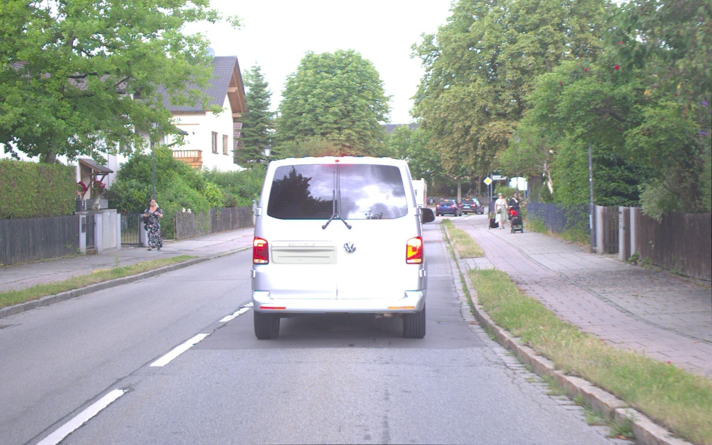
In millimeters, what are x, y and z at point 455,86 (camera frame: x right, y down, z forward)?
(5315, -6829, 66240)

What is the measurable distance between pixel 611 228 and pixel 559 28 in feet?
104

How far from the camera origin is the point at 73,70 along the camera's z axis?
100 ft

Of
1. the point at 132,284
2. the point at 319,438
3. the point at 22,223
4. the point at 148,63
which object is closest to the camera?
the point at 319,438

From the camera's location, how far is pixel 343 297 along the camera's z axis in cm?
1272

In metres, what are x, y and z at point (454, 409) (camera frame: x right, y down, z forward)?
(0.73, 1.37, 9.12)

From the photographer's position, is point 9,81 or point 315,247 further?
point 9,81

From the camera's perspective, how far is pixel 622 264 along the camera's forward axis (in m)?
25.6

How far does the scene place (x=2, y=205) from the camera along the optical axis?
2653 centimetres

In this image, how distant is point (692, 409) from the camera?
8.23 metres

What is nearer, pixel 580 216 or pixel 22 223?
pixel 22 223

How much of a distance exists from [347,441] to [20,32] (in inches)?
1160

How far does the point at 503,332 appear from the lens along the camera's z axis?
1424 centimetres

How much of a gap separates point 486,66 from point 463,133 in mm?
3771

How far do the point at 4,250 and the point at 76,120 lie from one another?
5.02m

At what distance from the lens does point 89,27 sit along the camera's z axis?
28.2 meters

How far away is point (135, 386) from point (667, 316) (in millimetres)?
6701

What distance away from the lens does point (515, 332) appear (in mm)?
13472

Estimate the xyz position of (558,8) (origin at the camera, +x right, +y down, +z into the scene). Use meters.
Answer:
(9.82, -9.97, 60.86)

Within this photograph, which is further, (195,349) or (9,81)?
(9,81)

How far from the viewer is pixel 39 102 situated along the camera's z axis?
3022 centimetres

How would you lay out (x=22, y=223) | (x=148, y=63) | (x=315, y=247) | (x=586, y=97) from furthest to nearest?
(x=148, y=63) → (x=22, y=223) → (x=586, y=97) → (x=315, y=247)

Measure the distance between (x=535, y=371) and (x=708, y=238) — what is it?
9181 mm
